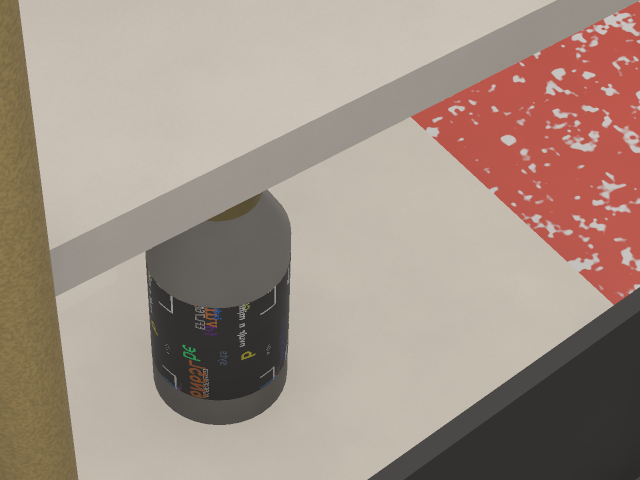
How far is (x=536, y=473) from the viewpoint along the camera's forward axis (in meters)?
0.565

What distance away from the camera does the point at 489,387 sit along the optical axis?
64.9cm

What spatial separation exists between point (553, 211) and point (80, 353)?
0.209 m

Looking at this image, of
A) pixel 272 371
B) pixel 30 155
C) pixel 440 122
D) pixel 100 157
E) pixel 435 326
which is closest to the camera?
pixel 30 155

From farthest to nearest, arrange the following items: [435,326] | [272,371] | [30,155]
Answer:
[435,326]
[272,371]
[30,155]

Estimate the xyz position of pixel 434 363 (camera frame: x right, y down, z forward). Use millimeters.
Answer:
(43, 46, 655)

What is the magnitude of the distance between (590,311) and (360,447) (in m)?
0.111

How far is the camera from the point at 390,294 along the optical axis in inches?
26.66

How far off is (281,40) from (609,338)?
16.4cm

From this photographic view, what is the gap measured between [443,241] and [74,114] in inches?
12.00

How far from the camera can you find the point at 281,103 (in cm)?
41.7

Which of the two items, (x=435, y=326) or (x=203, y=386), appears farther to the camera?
(x=435, y=326)

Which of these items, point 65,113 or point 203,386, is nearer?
point 65,113

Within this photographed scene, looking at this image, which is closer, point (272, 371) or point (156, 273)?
point (156, 273)

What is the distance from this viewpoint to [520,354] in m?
0.659

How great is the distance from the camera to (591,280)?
0.706 metres

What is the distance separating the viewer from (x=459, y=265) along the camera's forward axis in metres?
0.688

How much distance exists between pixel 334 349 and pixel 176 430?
0.226 feet

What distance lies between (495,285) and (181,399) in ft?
0.444

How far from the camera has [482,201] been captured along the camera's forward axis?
0.712m

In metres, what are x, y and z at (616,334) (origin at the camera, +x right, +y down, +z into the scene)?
(0.091, 0.029, 0.538)

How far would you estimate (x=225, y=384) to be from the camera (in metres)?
0.615

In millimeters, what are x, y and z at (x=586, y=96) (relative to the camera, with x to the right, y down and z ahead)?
(118, -64, 778)
